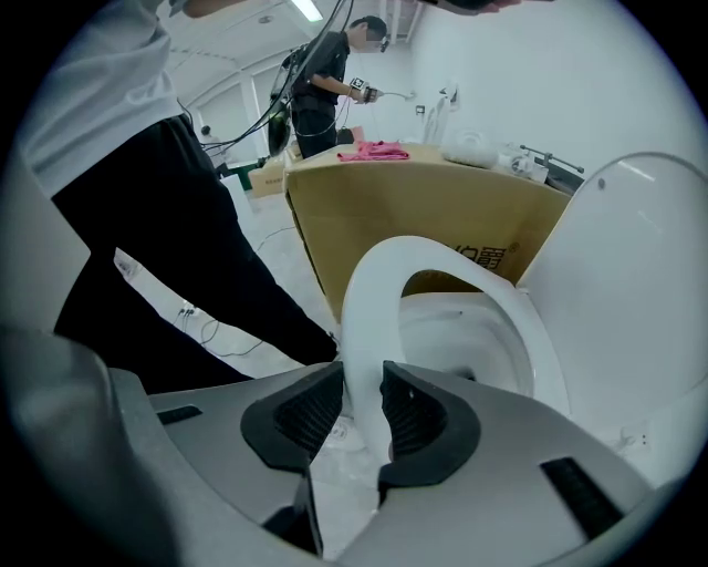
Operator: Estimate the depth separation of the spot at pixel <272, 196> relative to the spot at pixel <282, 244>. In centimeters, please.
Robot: 101.1
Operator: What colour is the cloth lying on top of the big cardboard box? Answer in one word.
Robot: Pink
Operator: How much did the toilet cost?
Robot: Can't tell from the photo.
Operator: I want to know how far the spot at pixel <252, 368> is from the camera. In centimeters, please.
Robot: 64.1
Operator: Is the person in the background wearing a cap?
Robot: Yes, the person in the background has a dark cap on.
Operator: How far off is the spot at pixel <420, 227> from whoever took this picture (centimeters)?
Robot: 36.8
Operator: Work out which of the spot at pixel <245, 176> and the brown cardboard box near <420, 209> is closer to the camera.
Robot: brown cardboard box near <420, 209>
